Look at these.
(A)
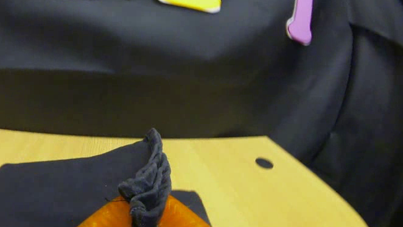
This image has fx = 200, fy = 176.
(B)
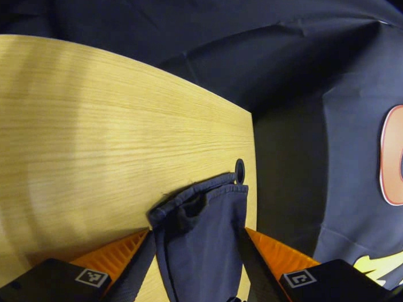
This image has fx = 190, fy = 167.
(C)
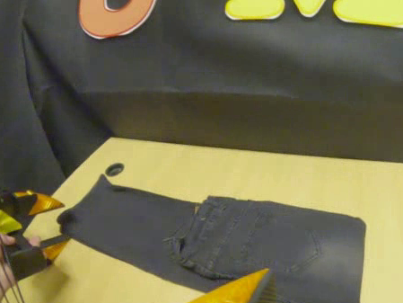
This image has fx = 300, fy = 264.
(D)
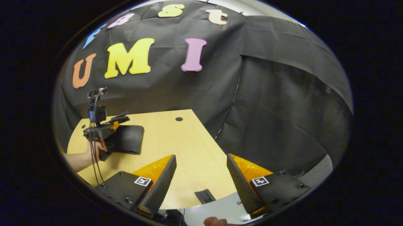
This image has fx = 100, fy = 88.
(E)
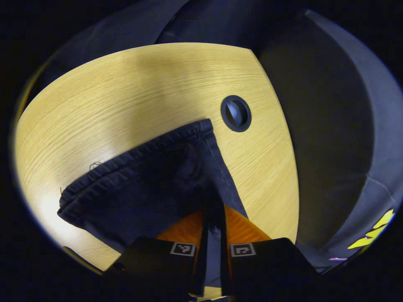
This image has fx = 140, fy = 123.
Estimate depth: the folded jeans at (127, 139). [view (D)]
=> 0.405 m
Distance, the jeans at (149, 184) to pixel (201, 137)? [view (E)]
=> 0.075 m
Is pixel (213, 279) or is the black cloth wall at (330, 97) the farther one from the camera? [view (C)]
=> the black cloth wall at (330, 97)
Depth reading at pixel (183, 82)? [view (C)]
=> 0.626 m
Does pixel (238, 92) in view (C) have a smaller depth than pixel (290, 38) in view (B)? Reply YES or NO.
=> NO
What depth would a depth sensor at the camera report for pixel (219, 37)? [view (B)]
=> 0.404 m
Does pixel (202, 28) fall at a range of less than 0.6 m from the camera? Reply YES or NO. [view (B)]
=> YES
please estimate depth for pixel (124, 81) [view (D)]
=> 0.481 m
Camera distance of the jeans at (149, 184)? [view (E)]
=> 0.120 m
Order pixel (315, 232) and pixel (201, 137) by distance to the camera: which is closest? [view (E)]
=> pixel (201, 137)
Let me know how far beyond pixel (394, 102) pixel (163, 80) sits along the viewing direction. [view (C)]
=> 0.215 m
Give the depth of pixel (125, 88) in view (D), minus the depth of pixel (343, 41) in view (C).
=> 0.095 m
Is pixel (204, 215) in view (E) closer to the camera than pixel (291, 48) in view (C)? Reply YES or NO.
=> YES
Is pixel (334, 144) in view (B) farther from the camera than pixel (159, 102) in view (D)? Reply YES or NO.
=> NO
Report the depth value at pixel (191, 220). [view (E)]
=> 0.112 m
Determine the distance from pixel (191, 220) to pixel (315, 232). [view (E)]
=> 0.477 m
